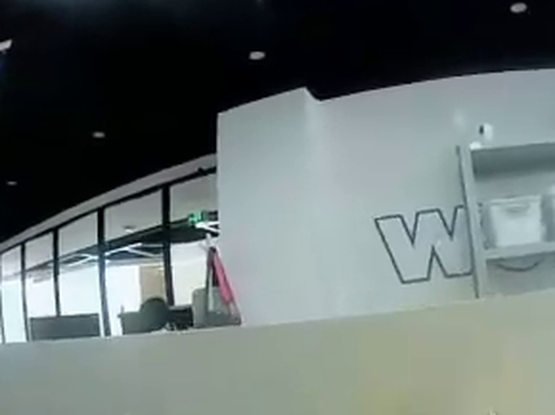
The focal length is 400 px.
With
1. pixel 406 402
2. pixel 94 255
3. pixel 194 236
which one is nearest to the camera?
pixel 406 402

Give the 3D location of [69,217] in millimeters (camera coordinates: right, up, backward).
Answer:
(-2787, 0, -4866)

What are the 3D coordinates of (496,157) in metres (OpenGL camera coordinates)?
(1.157, 0.305, -1.958)

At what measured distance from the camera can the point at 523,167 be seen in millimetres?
2119

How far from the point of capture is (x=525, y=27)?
2076 millimetres

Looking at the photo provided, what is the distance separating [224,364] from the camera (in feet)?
0.456

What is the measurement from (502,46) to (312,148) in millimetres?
1488

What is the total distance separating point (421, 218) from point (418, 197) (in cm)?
14.5

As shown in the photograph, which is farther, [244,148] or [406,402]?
[244,148]

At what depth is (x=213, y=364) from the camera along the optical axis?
5.56 inches

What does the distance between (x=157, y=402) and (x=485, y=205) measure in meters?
1.976

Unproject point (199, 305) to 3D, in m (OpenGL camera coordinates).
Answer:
(-0.556, -0.641, -2.722)

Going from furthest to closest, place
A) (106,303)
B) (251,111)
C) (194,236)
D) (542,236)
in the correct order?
(106,303) > (194,236) > (251,111) > (542,236)

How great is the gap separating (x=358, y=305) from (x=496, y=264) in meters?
0.950

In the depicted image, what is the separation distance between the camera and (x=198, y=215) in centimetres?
396.9

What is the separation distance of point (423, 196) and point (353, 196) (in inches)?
19.06

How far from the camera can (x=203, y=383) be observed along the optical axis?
0.142m

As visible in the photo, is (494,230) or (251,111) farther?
(251,111)

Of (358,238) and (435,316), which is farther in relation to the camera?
(358,238)

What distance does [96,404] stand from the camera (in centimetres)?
17.0

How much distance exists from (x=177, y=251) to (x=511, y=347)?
411.9cm

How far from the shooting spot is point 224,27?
2.341 meters

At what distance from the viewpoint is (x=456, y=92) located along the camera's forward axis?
8.422 ft
